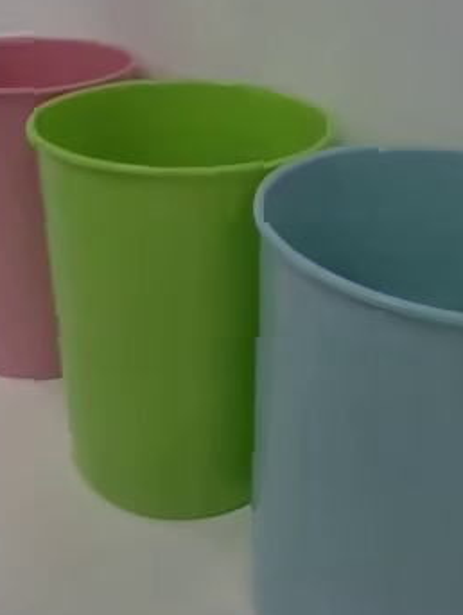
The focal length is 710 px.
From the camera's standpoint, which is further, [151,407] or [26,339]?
[26,339]

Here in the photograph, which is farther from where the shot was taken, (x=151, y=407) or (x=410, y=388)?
(x=151, y=407)

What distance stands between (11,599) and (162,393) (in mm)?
133

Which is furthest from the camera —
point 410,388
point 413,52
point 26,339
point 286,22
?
point 26,339

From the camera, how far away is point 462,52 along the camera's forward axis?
0.345 metres

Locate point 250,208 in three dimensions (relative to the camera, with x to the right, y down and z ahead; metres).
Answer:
(0.009, -0.046, 0.326)

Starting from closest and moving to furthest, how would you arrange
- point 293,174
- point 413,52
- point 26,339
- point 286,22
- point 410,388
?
point 410,388
point 293,174
point 413,52
point 286,22
point 26,339

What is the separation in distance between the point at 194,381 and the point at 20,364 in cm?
21.0

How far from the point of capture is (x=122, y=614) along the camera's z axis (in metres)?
0.381

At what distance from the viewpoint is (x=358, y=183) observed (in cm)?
34.2

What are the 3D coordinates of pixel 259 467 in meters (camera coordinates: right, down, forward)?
(0.013, 0.073, 0.336)

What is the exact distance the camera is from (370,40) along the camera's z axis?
378 mm

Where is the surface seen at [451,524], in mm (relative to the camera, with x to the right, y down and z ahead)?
(79, 78, 264)

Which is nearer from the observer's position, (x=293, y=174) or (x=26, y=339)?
(x=293, y=174)

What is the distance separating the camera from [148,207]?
0.320m

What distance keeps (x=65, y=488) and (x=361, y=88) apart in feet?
0.994

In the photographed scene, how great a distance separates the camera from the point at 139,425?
39.9cm

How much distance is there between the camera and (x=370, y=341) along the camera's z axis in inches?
9.22

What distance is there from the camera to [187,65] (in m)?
0.490

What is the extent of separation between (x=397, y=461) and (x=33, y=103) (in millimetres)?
305

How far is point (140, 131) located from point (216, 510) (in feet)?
0.779

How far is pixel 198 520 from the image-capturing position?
0.435 metres

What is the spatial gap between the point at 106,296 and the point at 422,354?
0.599ft
